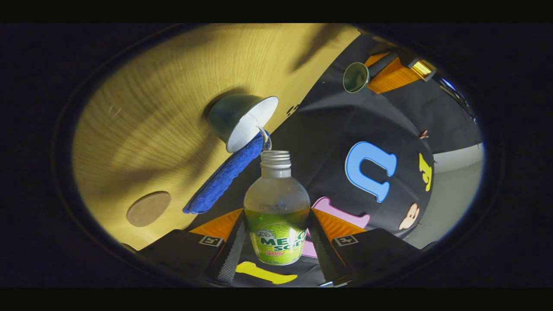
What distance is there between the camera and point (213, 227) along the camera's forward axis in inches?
3.54

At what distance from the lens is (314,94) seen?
511 mm

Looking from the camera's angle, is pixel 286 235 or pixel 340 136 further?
pixel 340 136

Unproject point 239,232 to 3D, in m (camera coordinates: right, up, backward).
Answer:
(-0.030, -0.068, -0.095)

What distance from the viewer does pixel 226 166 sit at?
0.991ft

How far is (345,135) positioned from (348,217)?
37.5 centimetres

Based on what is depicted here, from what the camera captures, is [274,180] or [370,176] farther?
[370,176]

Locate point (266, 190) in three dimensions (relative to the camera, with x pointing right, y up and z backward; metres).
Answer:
(-0.008, -0.029, -0.108)

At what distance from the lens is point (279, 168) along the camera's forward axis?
0.114m

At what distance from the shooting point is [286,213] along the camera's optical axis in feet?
0.325

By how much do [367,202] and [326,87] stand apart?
57.2cm

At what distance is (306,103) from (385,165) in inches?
18.20

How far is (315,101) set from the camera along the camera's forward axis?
0.521 meters

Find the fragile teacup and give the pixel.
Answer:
[242, 121]

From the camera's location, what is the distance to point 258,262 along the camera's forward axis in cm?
33.0

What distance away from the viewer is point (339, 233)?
77 mm

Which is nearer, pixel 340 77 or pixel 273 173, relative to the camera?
pixel 273 173

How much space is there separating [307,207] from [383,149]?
0.589 meters
